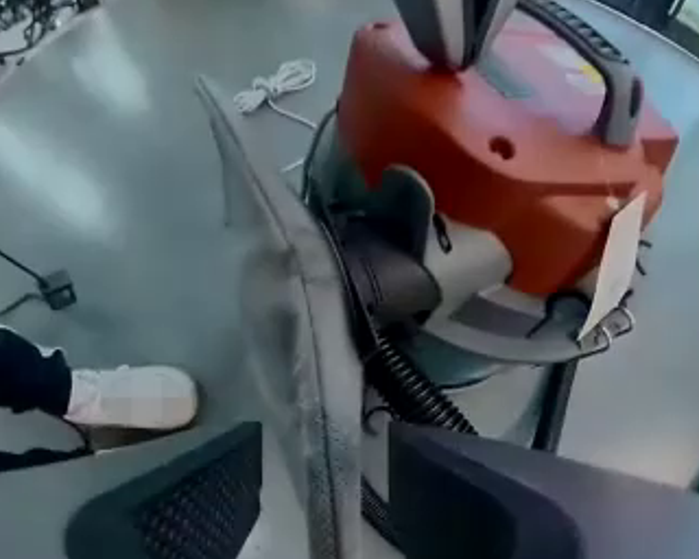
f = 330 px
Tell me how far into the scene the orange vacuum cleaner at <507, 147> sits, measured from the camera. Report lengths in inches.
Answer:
Depth: 5.3 in.
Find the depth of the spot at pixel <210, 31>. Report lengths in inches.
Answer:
37.3 in, roughly.
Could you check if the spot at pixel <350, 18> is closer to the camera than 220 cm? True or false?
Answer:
true
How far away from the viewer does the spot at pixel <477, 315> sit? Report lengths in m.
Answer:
Roughly 0.197 m from the viewpoint.
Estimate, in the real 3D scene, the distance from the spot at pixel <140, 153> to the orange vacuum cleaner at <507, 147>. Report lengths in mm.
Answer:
Approximately 830 mm.
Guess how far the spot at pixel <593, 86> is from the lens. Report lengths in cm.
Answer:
16.8 cm.
